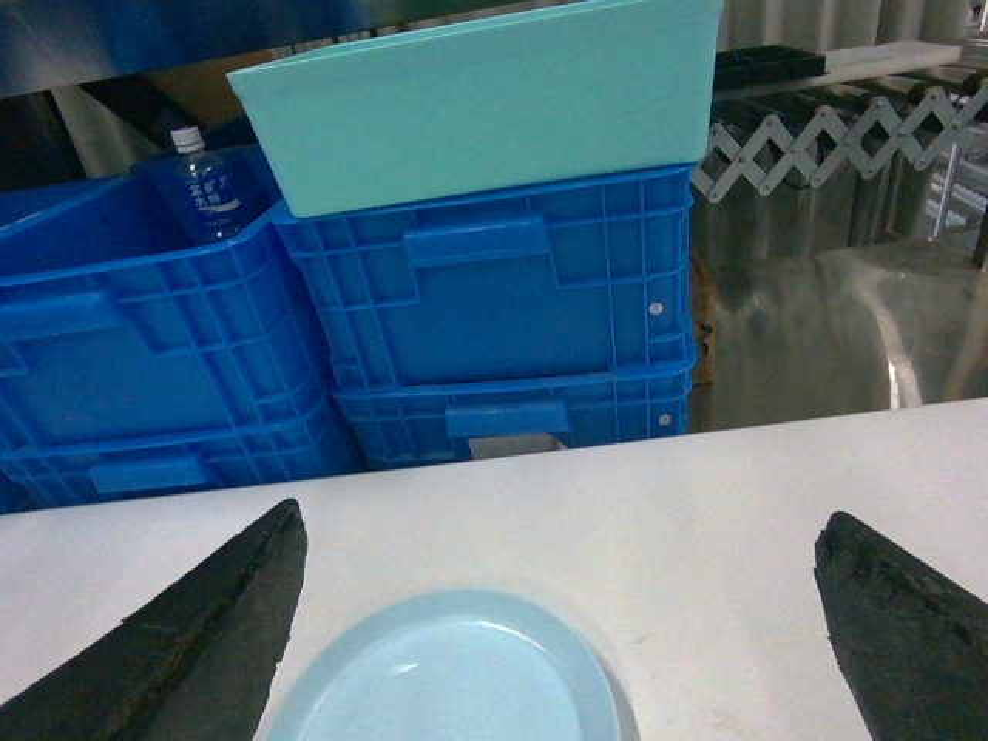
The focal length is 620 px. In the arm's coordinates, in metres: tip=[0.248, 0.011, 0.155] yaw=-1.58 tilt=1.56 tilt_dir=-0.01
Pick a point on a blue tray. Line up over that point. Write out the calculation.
Blue tray: at (450, 672)
Spot straight below the gripper: below the image
Error right in the image ≈ -0.084 m
Error up in the image ≈ 0.145 m
Image right, in the arm's axes = (cos(yaw), sin(yaw)) = (cos(-1.58), sin(-1.58)) = (-0.009, -1.000)
Image up, in the arm's axes = (-sin(yaw), cos(yaw)) = (1.000, -0.009)
Move = error right · image right + error up · image up = -0.084 · (-0.009, -1.000) + 0.145 · (1.000, -0.009) = (0.146, 0.083) m
New position = tip + move = (0.248, 0.011) + (0.146, 0.083) = (0.394, 0.094) m
Distance to move = √(0.146² + 0.083²) = 0.168 m
Lined up before the move (within 0.02 m)? 0.168 ≥ 0.02, so no
